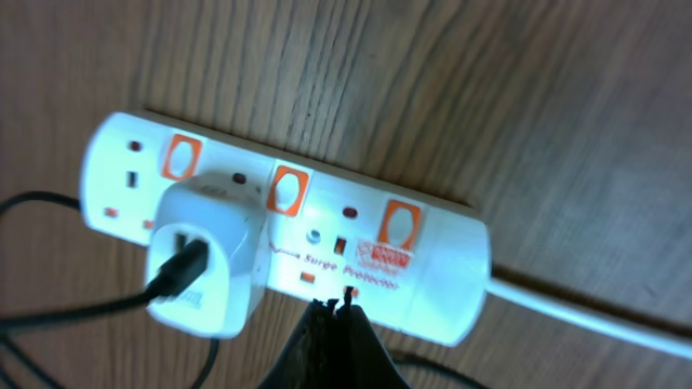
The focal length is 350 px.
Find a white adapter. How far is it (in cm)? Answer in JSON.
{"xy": [210, 211], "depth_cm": 14.0}
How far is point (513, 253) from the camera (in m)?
0.183
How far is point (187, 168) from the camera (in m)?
0.172
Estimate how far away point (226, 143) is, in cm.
17.1
